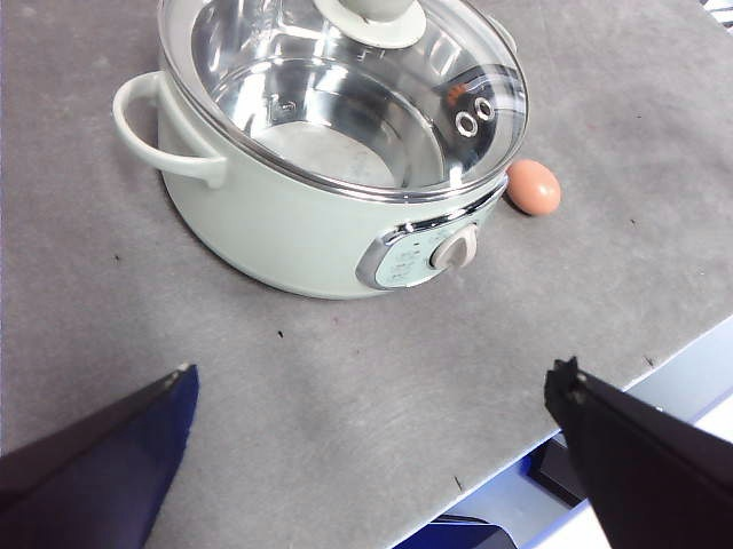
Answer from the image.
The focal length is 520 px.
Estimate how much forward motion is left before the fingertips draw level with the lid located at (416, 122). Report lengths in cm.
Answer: Approximately 35.2 centimeters
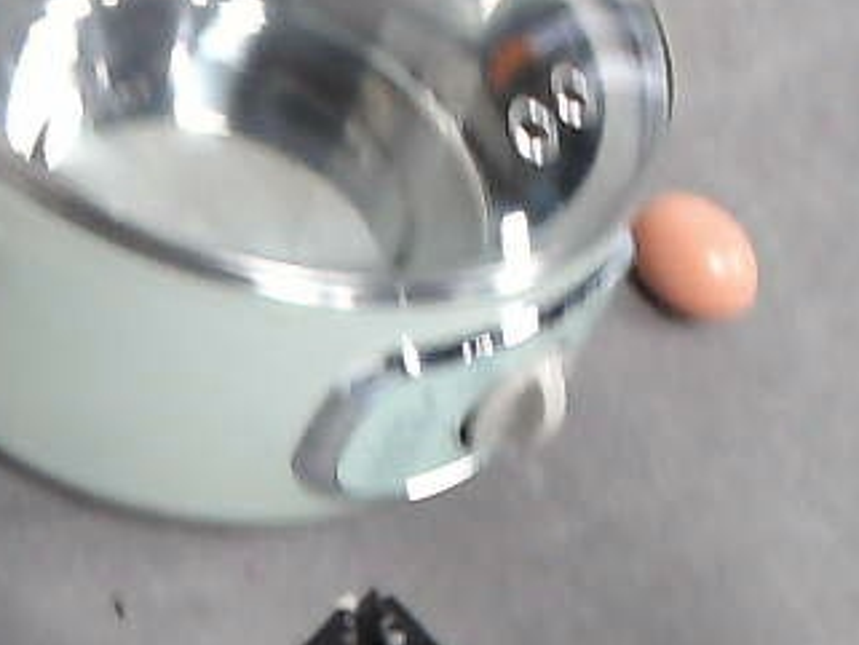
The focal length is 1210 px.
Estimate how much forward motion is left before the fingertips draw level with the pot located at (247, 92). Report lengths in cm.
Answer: Approximately 36.9 centimeters
